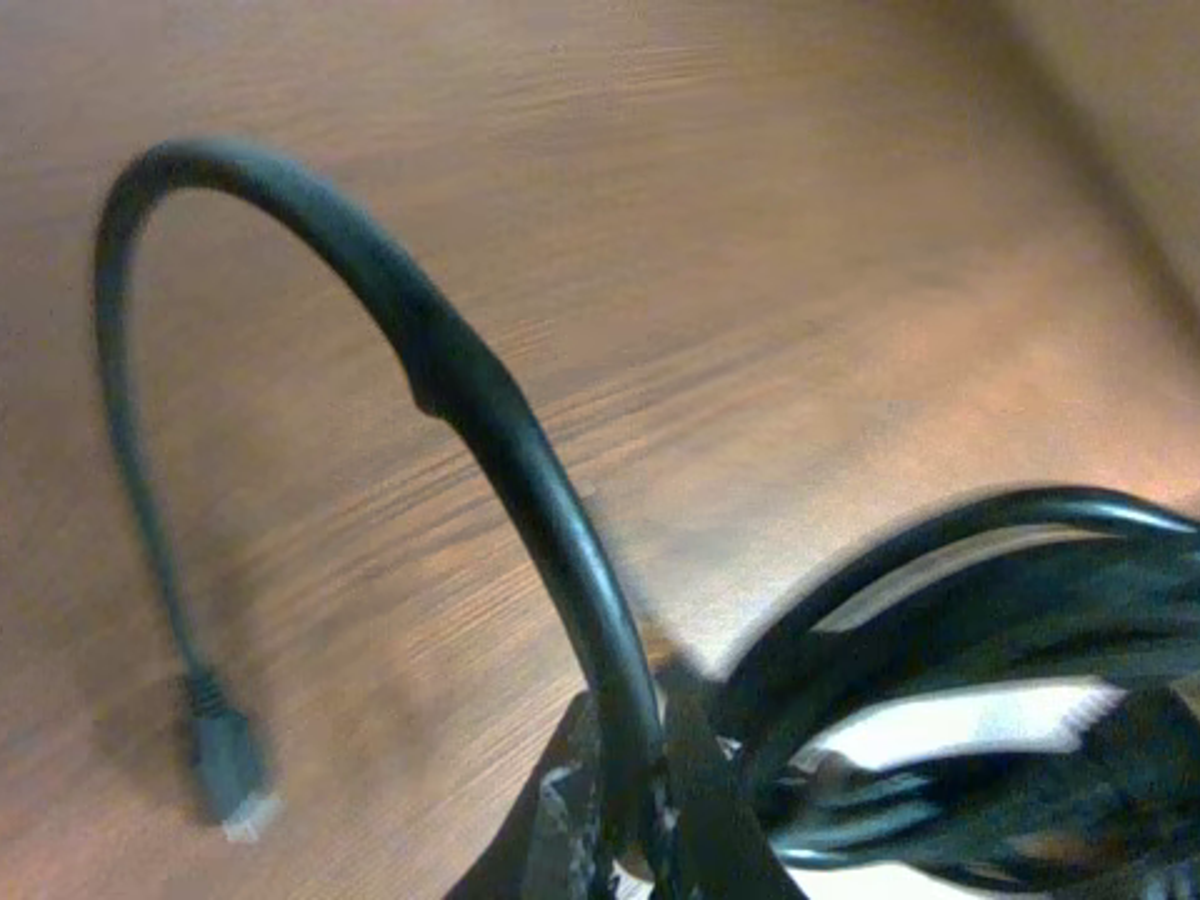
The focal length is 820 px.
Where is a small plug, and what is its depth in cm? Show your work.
Pixel: (228, 753)
Endpoints: (200, 672), (252, 842)
Apparent size = √((252 - 200)² + (842 - 672)²) = 178 px
Physical size ≈ 5.2 cm
Depth = focal length · physical size / apparent size = 820 · 5.2 / 178 = 24.0 cm
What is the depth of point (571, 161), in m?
0.404
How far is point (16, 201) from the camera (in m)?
0.261
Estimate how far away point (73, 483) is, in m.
0.242
